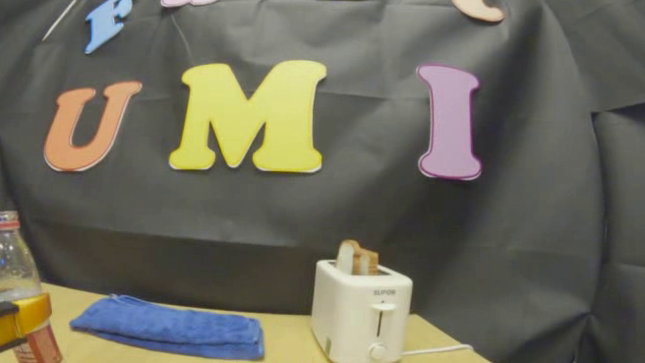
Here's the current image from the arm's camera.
In this image, the depth of point [506, 91] is roughly 73 cm.
The depth of point [206, 265] exceeds that of the folded blue towel near [171, 327] by 21 cm.
A string stretched from the white toaster near [360, 323] to the folded blue towel near [171, 327] would measure 35 cm.
Along the camera's viewing axis, the white toaster near [360, 323] is 45 cm out.
The camera sees point [184, 264] at a depth of 71 cm.
Relative to the camera, point [80, 299] sits at a depth of 62 cm.
